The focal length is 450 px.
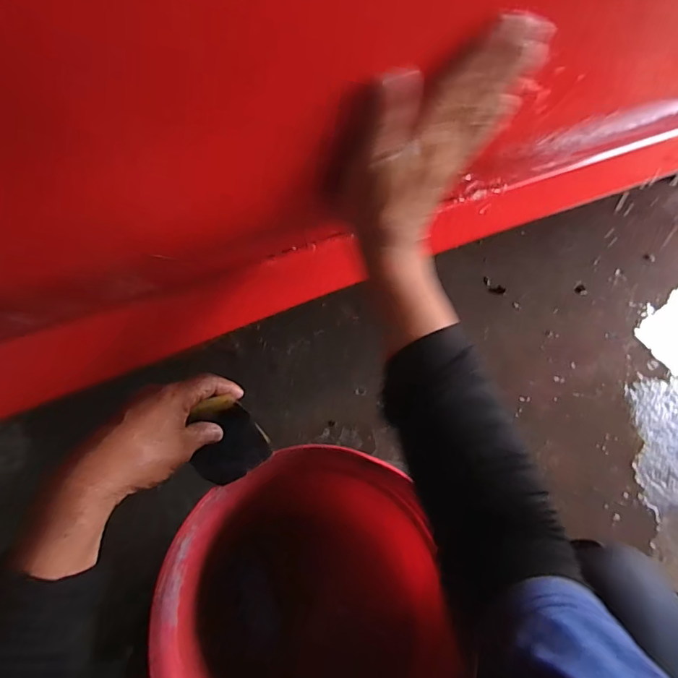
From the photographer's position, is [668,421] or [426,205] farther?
[668,421]

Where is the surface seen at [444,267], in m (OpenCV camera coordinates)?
(0.251, -0.169, 1.077)

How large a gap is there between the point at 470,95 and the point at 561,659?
0.316 metres

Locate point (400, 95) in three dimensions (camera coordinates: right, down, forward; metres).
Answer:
(0.037, -0.145, 0.271)

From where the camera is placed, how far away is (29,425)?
0.799 meters

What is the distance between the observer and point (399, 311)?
324mm

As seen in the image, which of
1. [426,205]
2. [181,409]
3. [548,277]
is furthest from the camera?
[548,277]

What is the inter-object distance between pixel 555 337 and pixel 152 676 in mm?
936

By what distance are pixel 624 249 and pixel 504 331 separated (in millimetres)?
434

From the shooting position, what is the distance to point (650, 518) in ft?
2.804

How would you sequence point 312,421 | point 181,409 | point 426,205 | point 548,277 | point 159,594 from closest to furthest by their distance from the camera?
1. point 426,205
2. point 181,409
3. point 159,594
4. point 312,421
5. point 548,277

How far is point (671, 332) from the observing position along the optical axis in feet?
3.644

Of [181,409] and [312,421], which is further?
[312,421]

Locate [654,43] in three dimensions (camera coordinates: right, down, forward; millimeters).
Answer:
(1373, -1285, 1977)

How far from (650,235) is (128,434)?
1332 millimetres

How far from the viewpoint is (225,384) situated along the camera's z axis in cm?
41.7

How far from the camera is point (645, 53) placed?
200.2 centimetres

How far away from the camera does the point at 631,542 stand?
0.828 meters

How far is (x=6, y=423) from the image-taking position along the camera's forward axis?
0.786 metres

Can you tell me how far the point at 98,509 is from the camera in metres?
0.318

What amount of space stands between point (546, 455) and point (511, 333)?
273 millimetres

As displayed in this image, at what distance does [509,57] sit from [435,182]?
86 millimetres

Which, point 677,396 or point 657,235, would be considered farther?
point 657,235
